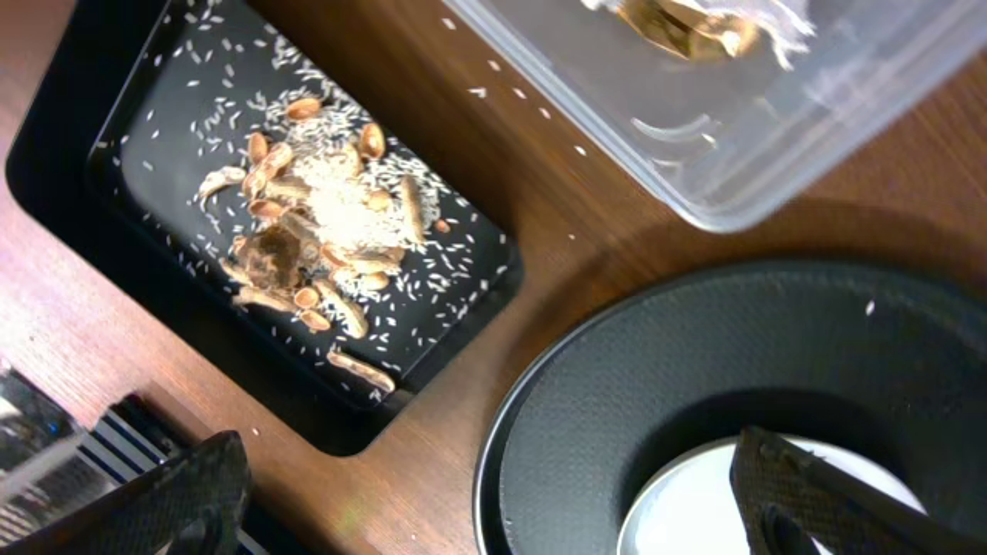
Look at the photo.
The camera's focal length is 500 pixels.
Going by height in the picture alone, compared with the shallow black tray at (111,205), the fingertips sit lower.
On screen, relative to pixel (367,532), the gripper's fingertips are higher.
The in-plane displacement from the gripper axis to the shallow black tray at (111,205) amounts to 25.7 centimetres to the left and 3.0 centimetres down.
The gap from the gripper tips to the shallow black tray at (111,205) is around 35.8 centimetres.
